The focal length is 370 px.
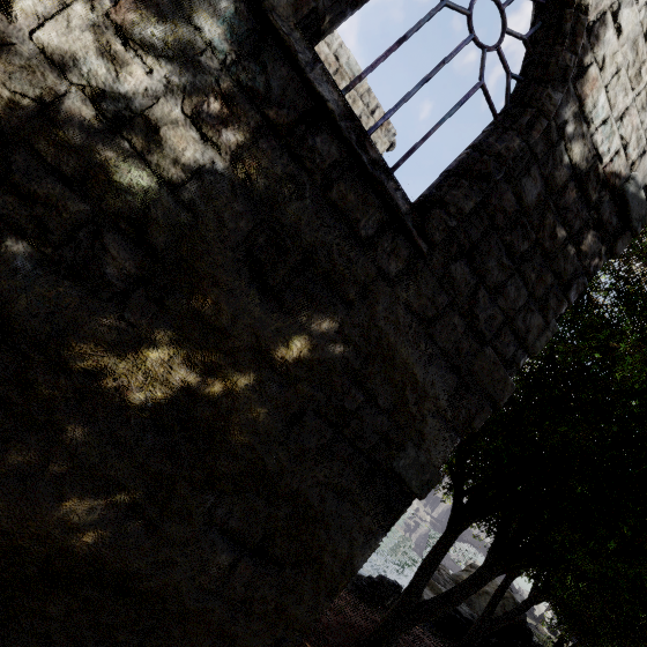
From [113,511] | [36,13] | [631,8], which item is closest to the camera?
[36,13]

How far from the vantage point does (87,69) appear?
2270mm

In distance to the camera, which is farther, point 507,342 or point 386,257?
point 507,342

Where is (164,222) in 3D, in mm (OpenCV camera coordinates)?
(-1036, -659, 2517)

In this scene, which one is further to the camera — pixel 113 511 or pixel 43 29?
pixel 113 511

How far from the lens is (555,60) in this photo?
11.9 feet

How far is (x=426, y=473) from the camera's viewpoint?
12.3ft

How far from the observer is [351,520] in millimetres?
3487

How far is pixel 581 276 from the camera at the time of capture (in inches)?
168

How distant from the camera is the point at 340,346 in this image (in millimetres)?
3161

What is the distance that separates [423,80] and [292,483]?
3719 mm

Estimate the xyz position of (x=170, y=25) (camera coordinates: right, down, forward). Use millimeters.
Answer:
(-924, -1806, 2382)

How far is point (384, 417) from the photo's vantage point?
3442 millimetres

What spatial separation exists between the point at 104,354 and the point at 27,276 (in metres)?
0.61

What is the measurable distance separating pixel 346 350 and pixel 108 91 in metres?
2.34

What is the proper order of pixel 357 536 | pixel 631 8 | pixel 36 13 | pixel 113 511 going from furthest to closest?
1. pixel 631 8
2. pixel 357 536
3. pixel 113 511
4. pixel 36 13

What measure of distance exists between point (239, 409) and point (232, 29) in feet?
8.55

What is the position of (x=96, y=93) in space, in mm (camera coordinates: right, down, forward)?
(-1324, -1347, 2301)

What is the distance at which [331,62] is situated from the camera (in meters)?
8.33

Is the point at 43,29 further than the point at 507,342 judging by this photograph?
No

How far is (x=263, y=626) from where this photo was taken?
3284 mm

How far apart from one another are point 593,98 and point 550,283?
1.97 metres

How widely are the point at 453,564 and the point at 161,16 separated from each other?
5863 cm
